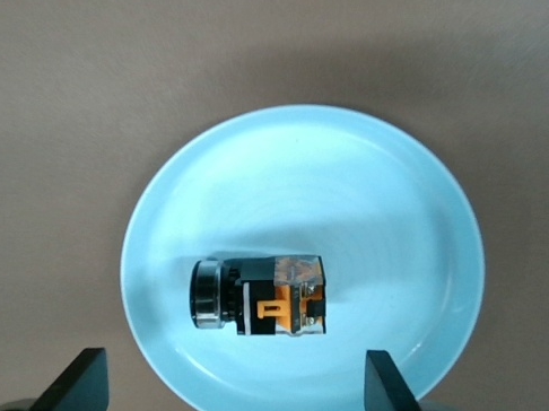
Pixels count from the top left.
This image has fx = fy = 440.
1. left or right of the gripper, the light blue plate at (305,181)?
right
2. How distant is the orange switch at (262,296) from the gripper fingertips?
1.9 inches
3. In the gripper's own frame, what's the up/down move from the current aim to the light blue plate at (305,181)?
up: 2.8 inches
